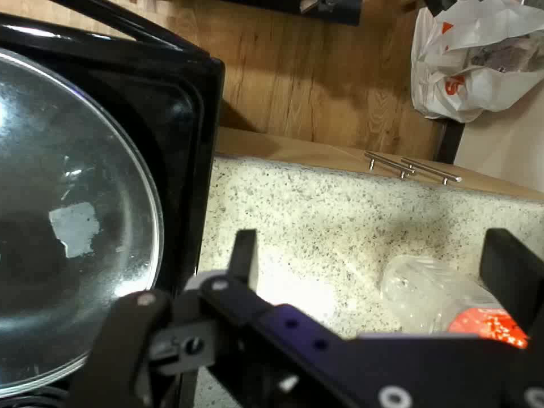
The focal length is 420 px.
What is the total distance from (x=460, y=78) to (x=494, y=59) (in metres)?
0.103

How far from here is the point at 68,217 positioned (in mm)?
366

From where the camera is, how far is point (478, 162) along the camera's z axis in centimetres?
128.4

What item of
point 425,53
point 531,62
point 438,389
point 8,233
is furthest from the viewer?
point 425,53

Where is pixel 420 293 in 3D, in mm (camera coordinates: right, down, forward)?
(165, 100, 455)

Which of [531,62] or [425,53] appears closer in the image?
[531,62]

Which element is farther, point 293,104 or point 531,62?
point 293,104

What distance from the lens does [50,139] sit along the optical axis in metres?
0.342

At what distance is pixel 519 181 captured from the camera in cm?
113.0

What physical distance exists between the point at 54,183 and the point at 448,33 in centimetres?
110.5

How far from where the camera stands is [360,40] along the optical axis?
129.3cm

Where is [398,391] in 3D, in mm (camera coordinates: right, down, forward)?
(21, 32, 69)

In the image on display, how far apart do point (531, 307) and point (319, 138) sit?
1.251 m

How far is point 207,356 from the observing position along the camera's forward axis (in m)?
0.117

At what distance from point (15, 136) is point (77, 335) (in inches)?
6.79

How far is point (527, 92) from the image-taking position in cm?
112.4

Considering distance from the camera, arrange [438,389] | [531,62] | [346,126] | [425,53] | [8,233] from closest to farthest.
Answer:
1. [438,389]
2. [8,233]
3. [531,62]
4. [425,53]
5. [346,126]

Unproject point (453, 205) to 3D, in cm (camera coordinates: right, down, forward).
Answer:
(24.0, 0.3, 53.9)

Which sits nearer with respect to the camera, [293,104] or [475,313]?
[475,313]

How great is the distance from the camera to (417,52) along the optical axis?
4.179 feet

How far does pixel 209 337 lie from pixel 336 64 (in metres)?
1.293

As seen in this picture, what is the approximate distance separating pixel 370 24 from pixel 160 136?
3.639 ft

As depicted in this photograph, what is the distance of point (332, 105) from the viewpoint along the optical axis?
4.373ft
